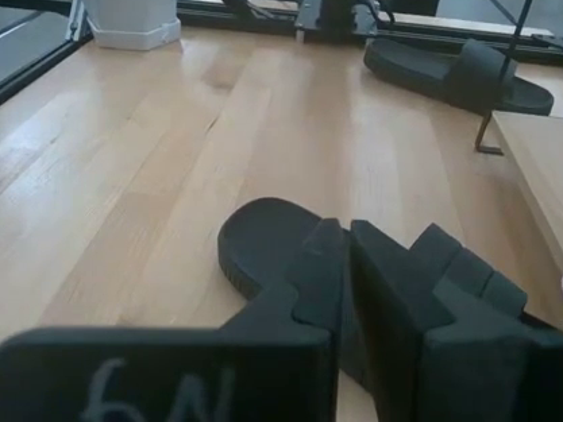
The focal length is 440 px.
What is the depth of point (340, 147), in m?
0.444
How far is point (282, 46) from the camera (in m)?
0.643
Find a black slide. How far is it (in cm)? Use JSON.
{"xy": [454, 78], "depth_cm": 52.3}
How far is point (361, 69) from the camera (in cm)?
60.2
